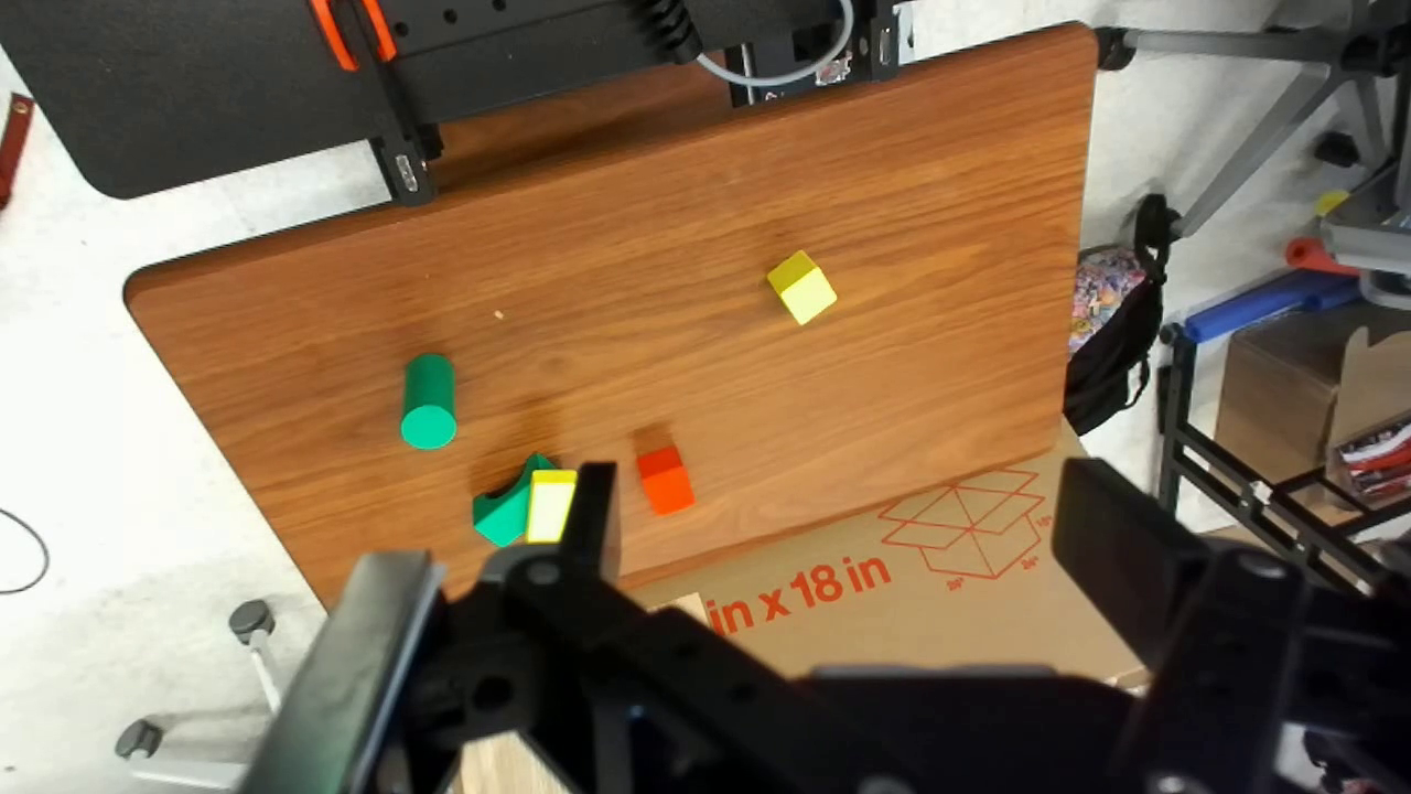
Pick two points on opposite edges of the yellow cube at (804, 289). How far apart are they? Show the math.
Actual size ≈ 4.1 cm
Edge pixels: (785, 262), (820, 312)
Size in pixels = sqrt((820 - 785)^2 + (312 - 262)^2) = 61 px
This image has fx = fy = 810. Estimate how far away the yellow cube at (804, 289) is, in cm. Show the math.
Distance = focal length * actual size / size in pixels = 810 * 4.1 / 61 = 54.4 cm
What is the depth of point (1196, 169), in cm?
140.6
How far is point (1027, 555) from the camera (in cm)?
67.4
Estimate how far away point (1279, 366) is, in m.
1.490
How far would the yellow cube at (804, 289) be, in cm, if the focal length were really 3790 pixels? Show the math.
Distance = focal length * actual size / size in pixels = 3790 * 4.1 / 61 = 254.7 cm
